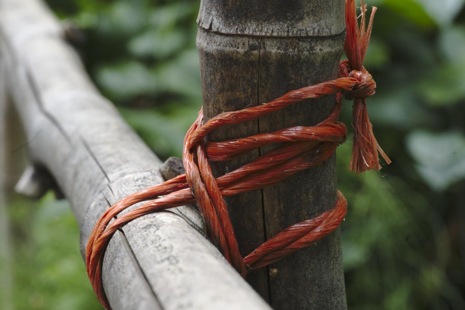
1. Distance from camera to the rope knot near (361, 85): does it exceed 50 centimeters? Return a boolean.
False
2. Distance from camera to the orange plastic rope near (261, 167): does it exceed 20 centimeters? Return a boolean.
True
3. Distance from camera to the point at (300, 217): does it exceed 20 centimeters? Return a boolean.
True
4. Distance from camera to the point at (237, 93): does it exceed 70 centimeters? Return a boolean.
False
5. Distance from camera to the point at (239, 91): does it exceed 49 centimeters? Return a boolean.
False
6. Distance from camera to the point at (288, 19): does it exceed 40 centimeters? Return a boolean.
False
